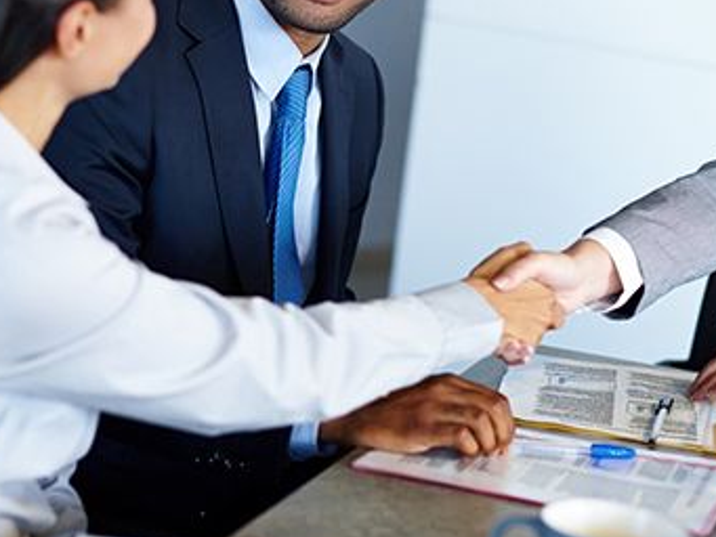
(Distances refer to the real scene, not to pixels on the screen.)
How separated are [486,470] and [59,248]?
478 mm

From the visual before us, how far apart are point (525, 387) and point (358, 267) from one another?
13.1 feet

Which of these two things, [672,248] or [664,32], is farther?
[664,32]

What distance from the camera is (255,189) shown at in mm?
2174

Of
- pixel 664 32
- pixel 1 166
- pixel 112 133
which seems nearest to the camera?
pixel 1 166

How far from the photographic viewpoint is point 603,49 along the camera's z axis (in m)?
3.77

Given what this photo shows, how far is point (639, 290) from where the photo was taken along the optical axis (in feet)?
7.02

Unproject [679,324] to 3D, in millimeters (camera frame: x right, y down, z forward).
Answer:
(661, 116, 3827)

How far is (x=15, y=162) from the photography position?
1.40 metres

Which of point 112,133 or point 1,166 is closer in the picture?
point 1,166

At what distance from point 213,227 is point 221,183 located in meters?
0.05

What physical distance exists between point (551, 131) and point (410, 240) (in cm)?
38

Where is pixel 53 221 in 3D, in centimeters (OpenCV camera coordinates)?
(-22, -3, 138)

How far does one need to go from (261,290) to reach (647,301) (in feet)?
1.47

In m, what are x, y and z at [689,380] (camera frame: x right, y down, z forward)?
(0.37, 0.13, 2.06)

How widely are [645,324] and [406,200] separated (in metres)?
0.57

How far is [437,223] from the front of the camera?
12.9ft

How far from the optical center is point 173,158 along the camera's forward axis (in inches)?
84.7

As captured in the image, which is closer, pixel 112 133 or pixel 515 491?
pixel 515 491

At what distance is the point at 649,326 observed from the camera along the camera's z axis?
3.84m

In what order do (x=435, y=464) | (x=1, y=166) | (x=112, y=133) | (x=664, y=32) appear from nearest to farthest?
1. (x=1, y=166)
2. (x=435, y=464)
3. (x=112, y=133)
4. (x=664, y=32)

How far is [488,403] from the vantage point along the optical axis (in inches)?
68.7

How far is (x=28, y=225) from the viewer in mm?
1361
